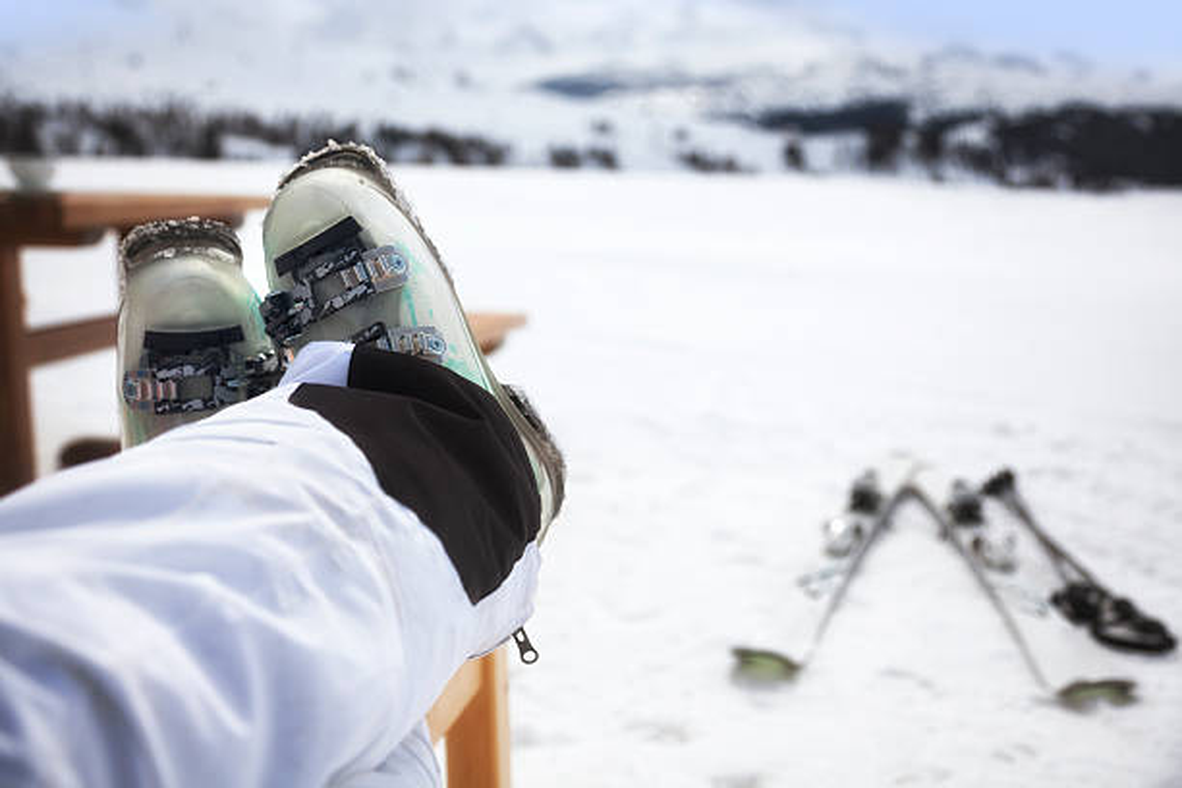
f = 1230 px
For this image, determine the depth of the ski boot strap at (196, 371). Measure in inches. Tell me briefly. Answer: That's 32.6 in.
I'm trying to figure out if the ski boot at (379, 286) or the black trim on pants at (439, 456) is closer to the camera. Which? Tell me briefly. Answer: The black trim on pants.
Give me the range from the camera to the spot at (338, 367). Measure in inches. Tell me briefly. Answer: Depth: 26.9 in.
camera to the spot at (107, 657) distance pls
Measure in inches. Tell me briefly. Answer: It's 18.9 in away.
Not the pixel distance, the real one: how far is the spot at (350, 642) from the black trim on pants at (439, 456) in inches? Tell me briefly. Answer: Straight line: 4.9 in.
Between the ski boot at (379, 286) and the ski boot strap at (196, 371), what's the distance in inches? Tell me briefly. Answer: I get 5.3 in.
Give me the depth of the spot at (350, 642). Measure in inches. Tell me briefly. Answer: About 21.0 in.
